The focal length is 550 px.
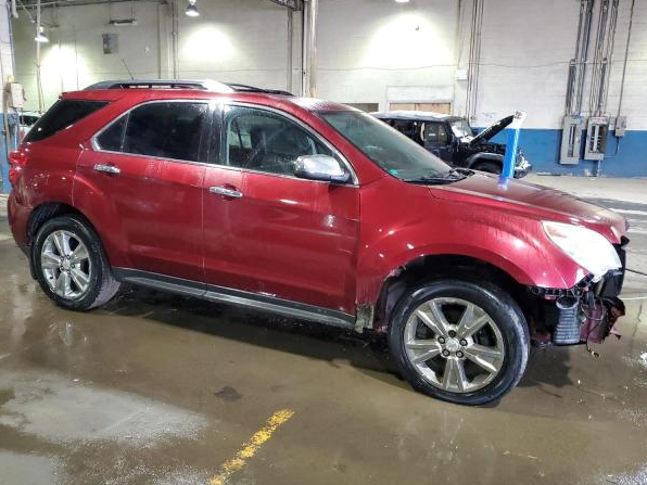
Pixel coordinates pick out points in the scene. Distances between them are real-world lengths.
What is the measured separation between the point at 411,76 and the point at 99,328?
1569 cm

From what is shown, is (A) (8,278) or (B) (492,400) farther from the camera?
(A) (8,278)

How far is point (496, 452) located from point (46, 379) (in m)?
2.58

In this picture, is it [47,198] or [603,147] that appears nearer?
[47,198]

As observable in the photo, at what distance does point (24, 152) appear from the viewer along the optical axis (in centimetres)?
426

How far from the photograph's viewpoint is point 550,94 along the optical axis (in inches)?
646

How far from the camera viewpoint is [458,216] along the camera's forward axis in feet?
9.57

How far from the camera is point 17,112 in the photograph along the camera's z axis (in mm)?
9853

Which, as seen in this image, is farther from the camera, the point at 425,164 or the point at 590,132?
the point at 590,132

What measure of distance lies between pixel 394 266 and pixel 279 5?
17970mm

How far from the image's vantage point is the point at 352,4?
710 inches

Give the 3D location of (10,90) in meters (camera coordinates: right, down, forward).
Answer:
(-5.33, -2.59, 9.35)

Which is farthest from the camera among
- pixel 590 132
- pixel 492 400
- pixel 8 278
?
pixel 590 132

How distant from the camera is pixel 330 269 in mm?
3221

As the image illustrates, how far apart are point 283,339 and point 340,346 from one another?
41 cm

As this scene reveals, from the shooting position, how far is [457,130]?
1130cm

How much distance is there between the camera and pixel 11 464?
247 centimetres

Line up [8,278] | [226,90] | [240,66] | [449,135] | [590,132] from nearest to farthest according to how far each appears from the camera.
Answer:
[226,90] → [8,278] → [449,135] → [590,132] → [240,66]

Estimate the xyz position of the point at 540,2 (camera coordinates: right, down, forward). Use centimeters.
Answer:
(633, -701, 1592)

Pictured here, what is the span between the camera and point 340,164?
3189 millimetres

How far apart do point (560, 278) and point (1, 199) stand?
9.85 meters

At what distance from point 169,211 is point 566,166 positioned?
1579 cm

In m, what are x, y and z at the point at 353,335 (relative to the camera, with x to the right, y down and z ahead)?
(0.22, 0.68, 4.01)
